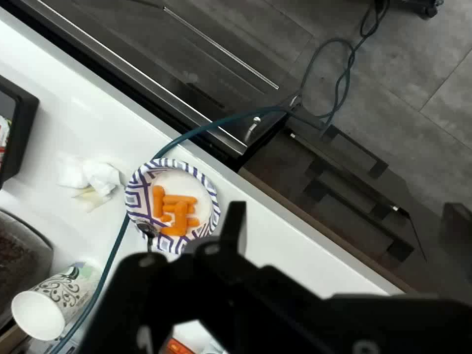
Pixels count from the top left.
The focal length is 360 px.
Set the gripper width for the paper cup at pixel (47, 305): how wide is it? Roughly is fine.

76 millimeters

